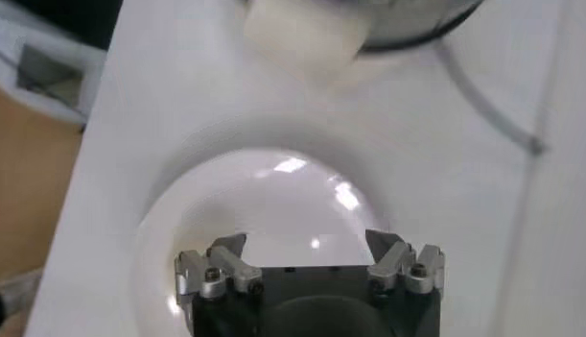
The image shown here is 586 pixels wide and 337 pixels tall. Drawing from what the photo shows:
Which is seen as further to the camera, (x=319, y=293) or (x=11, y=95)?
(x=11, y=95)

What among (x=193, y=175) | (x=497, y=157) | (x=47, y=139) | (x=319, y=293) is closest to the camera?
(x=319, y=293)

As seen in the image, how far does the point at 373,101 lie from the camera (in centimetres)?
43.5

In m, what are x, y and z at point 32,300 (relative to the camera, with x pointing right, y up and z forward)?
(-0.853, -0.430, 1.036)

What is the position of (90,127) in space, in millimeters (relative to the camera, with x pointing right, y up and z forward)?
(-255, 52, 400)

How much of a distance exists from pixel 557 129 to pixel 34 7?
3.443ft

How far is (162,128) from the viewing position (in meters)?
0.408

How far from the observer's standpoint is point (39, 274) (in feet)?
3.528

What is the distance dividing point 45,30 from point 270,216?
86.8 cm

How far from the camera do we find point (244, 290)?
0.471 ft

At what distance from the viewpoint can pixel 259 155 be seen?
1.296 ft

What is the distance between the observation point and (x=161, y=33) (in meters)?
0.411

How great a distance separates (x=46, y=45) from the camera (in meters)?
0.863

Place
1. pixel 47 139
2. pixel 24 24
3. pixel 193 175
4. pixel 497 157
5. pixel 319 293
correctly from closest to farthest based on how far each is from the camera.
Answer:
pixel 319 293 < pixel 193 175 < pixel 497 157 < pixel 24 24 < pixel 47 139

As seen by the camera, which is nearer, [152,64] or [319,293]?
[319,293]

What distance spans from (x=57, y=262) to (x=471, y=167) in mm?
561

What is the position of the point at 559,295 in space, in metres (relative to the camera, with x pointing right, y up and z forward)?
(0.391, -0.185, 0.449)

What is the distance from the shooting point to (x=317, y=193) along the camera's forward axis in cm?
41.0

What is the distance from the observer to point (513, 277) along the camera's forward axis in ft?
1.455

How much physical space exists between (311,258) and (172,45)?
1.087 ft

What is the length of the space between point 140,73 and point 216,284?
0.356m

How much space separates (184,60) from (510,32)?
18.47 inches
